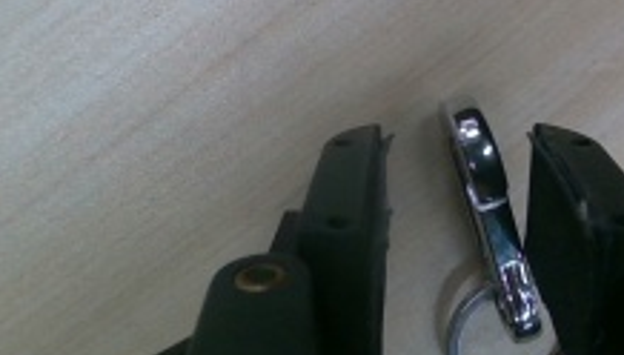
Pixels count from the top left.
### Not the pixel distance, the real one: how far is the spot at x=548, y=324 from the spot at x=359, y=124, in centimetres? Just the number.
5.9

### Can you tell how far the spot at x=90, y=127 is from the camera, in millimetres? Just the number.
117

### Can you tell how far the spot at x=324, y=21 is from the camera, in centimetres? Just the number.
11.4

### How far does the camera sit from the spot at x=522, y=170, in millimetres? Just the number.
120

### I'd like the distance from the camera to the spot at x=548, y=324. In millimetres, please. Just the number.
129

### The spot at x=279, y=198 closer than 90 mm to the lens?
No

